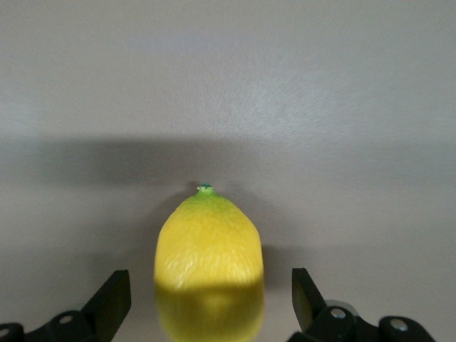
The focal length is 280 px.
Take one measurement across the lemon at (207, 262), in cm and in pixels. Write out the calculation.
Physical span ≈ 5.4 cm
Edges: (154, 262), (262, 262)
Span in pixels = 262 − 154 = 108 px
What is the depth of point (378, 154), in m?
0.175
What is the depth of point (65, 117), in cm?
16.4
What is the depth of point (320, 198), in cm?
17.7
